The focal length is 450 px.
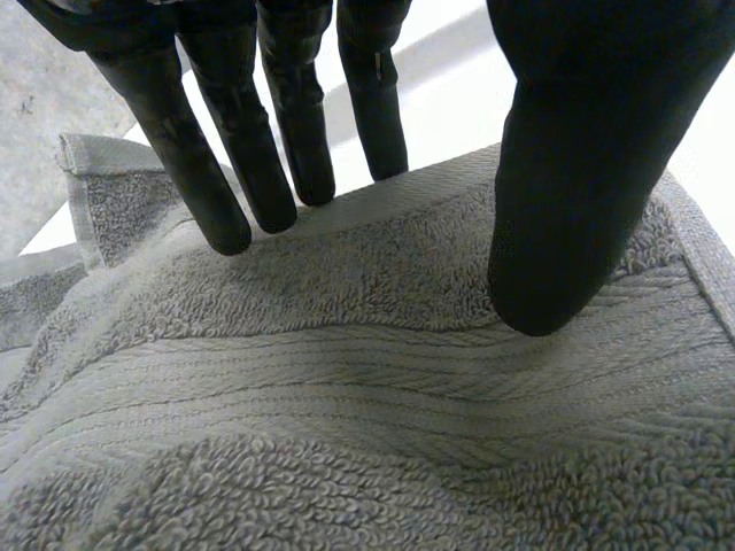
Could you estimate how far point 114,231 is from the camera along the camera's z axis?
0.632 ft

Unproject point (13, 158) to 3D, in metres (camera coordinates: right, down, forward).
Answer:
(-0.456, -0.155, 0.573)

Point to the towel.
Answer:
(368, 436)

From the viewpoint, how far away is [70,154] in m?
0.19

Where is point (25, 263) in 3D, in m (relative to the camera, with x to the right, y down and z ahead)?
(-0.200, -0.009, 0.261)

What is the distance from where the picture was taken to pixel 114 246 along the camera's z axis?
189mm

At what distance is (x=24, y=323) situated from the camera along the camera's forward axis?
0.25 meters

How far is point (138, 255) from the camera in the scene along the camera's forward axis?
182 millimetres

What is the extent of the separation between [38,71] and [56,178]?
0.15 m

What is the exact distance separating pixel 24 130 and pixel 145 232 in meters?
0.56

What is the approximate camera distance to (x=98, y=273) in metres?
0.18

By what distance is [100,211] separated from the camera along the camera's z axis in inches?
7.53

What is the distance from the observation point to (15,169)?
0.57m
